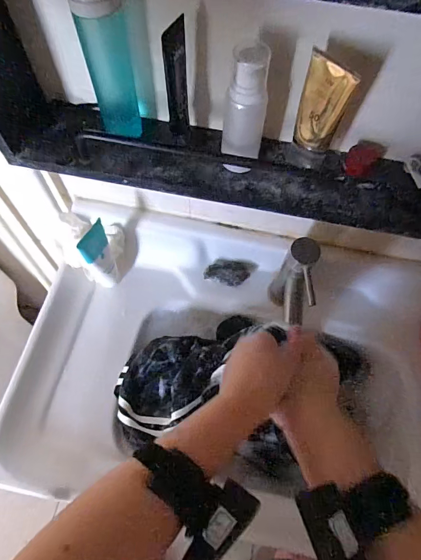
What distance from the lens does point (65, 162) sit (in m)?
0.46

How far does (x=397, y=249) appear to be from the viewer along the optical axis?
26.57 inches

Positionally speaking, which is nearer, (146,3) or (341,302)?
(146,3)

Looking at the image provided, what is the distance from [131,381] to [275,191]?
1.212 ft

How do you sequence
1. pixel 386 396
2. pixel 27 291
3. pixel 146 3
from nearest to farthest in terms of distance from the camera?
pixel 146 3 → pixel 386 396 → pixel 27 291

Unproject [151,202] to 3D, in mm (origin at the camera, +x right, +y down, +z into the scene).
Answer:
(-104, -138, 682)

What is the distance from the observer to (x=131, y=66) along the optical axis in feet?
1.35

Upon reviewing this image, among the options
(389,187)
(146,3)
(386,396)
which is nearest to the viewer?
(146,3)

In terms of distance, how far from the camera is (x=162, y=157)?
1.480 feet

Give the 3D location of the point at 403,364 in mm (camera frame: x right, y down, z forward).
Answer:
(336, 147, 670)

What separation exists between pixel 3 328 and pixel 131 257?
642 mm

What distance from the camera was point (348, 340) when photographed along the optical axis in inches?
27.54

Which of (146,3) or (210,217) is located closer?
(146,3)

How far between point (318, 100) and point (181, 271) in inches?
16.58

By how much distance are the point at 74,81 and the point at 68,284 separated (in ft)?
1.14

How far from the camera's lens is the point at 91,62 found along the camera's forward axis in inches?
15.29

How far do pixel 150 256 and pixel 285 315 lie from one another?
0.28 metres

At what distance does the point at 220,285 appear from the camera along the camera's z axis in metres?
0.73

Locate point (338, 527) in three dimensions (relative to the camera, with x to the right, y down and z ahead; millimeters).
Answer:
(96, 186, 289)

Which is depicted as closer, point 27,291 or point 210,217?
point 210,217

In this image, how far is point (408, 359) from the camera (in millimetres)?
669

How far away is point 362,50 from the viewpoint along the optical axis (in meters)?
0.37

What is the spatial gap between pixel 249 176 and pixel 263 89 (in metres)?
0.10
